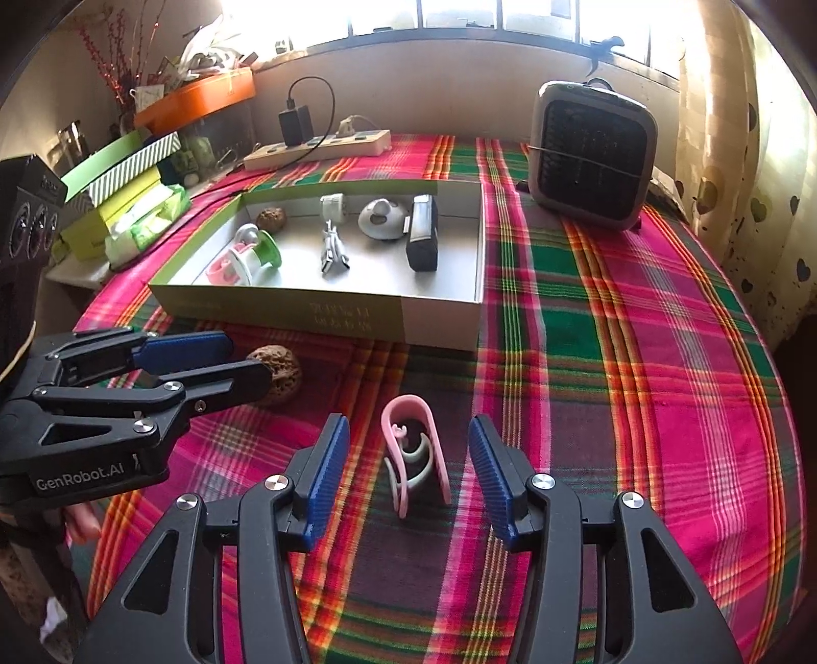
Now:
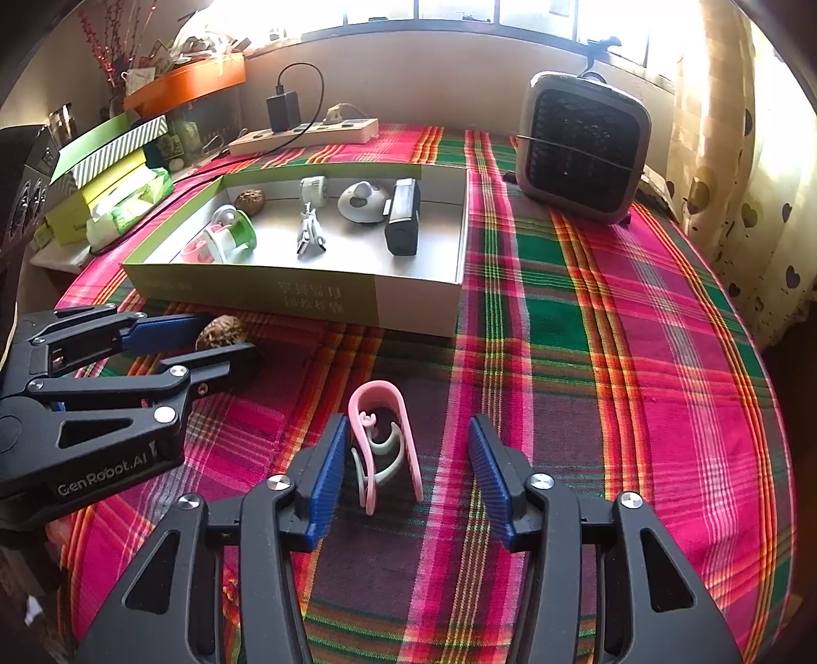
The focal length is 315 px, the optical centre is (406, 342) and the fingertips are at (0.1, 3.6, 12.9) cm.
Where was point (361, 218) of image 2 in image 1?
[382, 235]
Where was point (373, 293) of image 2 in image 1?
[400, 313]
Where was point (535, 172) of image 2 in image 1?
[547, 182]
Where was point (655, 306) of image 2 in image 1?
[666, 312]
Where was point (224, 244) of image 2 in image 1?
[249, 263]
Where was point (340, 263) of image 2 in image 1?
[364, 281]
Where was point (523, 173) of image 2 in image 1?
[535, 184]
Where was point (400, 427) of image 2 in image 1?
[429, 437]
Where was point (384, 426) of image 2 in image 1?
[414, 436]
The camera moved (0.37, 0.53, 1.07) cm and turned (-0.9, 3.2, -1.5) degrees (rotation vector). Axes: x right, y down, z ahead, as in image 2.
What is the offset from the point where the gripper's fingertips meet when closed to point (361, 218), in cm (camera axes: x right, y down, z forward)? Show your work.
Same point in image 1: (382, 235)
Lens distortion: too large to triangulate
Depth by eye ≈ 21.5 cm
Right of the camera ≈ -3.2 cm
Down from the camera ≈ -9.0 cm
From the fingertips = (right, down, depth) - fingertips = (-3.2, -9.0, 21.5) - (0.1, 3.6, 12.9) = (-3.3, -12.6, 8.6) cm
Would the fingertips close on that exact spot? no
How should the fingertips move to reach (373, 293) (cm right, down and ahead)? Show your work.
Same point in image 1: (400, 313)
Lens distortion: small
Without the rotation = (400, 313) rotated by (0.9, -3.2, 1.5) degrees = (383, 308)
Parallax in y = 308 - 293 = 15 px
Pixels from centre = 308 - 342 = -34 px
Depth = (focal length × move down - pixels from centre × move ahead) / parallax = (315 × 0.53 - (-34) × 1.07) / 15 = (166.95 - (-36.38)) / 15 = 203.33 / 15 = 13.6 cm
Right of the camera = (x - centre x) × depth / focal length = (373 - 406) × 13.6 / 315 = -1.4 cm
Down from the camera = (y - centre y) × depth / focal length = (293 - 342) × 13.6 / 315 = -2.1 cm
From the fingertips = (right, down, depth) - fingertips = (-1.4, -2.1, 13.6) - (0.1, 3.6, 12.9) = (-1.5, -5.7, 0.7) cm
Would the fingertips close on that exact spot? no
